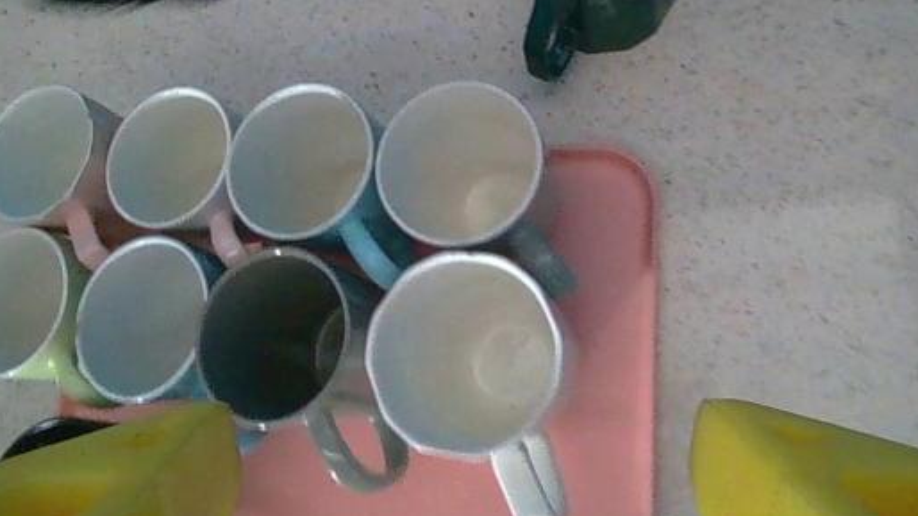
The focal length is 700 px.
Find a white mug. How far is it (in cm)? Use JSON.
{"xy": [47, 143], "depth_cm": 41.4}
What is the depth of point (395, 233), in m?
0.351
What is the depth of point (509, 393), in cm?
37.5
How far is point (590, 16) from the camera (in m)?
0.395
